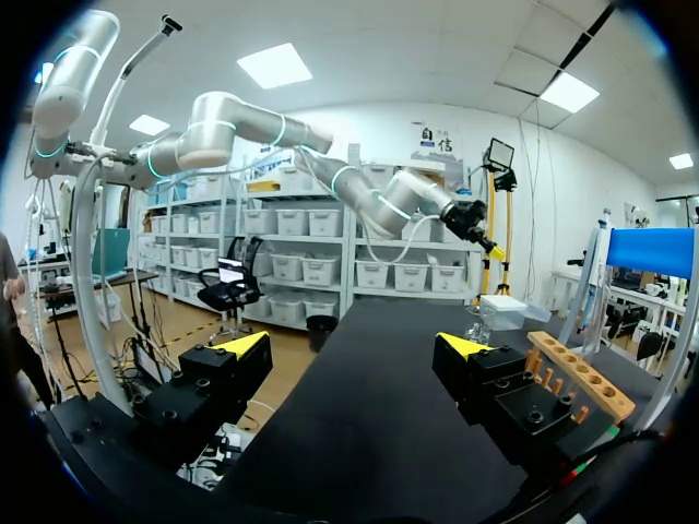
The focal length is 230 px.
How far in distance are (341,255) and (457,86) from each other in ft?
7.156

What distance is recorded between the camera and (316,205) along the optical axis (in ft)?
7.893

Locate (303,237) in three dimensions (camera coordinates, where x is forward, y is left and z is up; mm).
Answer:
(2010, 452, 155)

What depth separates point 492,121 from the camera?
2075 millimetres

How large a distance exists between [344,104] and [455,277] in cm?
232.8

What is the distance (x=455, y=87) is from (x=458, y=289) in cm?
207.6

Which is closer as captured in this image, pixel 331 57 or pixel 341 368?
pixel 341 368

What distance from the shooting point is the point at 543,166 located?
1972 mm

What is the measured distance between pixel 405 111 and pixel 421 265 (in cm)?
181.4

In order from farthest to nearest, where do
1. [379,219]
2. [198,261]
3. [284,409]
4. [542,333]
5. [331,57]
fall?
1. [198,261]
2. [331,57]
3. [379,219]
4. [542,333]
5. [284,409]

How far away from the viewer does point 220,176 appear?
2.142 meters

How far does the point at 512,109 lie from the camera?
184.3 centimetres

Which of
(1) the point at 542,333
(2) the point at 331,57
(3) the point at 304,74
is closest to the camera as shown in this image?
(1) the point at 542,333

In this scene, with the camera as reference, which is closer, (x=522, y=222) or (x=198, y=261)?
(x=522, y=222)

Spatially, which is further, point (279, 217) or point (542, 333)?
point (279, 217)

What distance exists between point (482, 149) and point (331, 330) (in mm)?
2487

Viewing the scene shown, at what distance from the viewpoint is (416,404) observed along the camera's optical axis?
10.08 inches

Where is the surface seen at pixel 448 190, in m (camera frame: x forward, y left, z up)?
(2.241, -1.000, 0.683)

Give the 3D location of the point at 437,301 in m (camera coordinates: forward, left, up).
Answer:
(2.055, -0.789, -0.445)

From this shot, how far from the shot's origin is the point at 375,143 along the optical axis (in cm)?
235.2

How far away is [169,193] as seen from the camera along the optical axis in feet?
7.790

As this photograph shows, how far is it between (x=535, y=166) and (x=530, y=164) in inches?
3.45

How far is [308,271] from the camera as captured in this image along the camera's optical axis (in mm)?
1962
